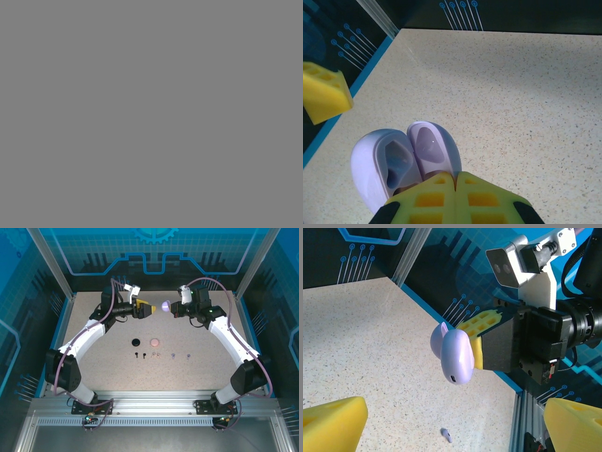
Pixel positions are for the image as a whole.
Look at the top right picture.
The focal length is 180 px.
<question>how far away is the spot at pixel (x=506, y=147) from the camera in this shot
(in centimeters) Number only.</question>
<answer>36</answer>
<question>farther from camera: the case at (x=403, y=161) or the spot at pixel (x=538, y=173)?</question>
<answer>spot at pixel (x=538, y=173)</answer>
<question>How far from the camera would you say the spot at pixel (x=539, y=178) is (centimeters)? Number only.</question>
<answer>32</answer>
